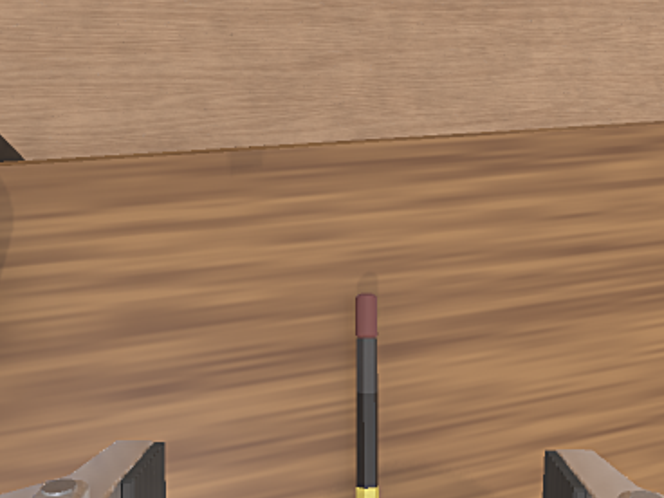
Input: Range to the pencil at x=367, y=448? Reply in plain English.
Output: About 190 millimeters from the camera.
Input: How far is point x=0, y=412 from where the picture was taken? Reply in plain English.
Output: It's about 180 millimeters away.
Input: Depth to point x=248, y=464, please. Reply in plain English.
Output: Somewhere near 189 millimeters.
